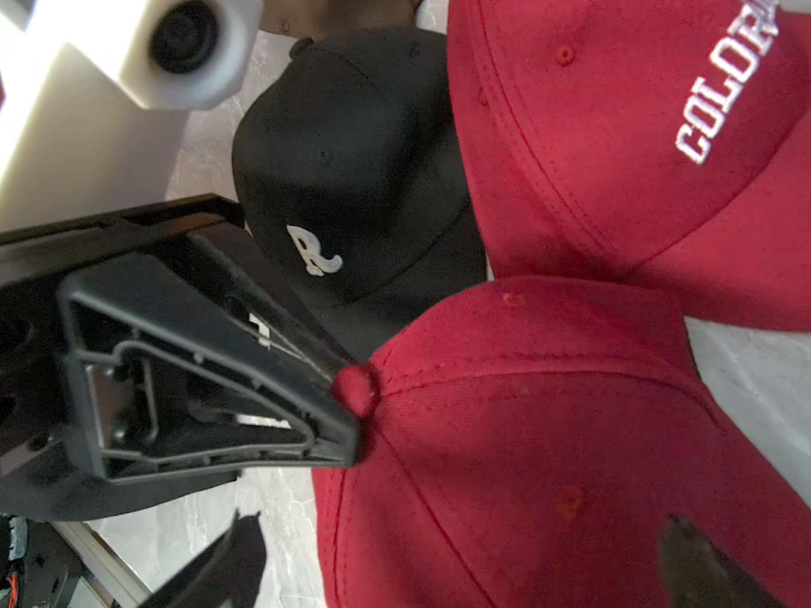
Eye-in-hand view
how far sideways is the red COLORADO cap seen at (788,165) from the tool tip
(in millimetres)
136mm right
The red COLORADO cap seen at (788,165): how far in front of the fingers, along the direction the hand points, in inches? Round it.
4in
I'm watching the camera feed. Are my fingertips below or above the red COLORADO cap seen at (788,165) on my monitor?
below
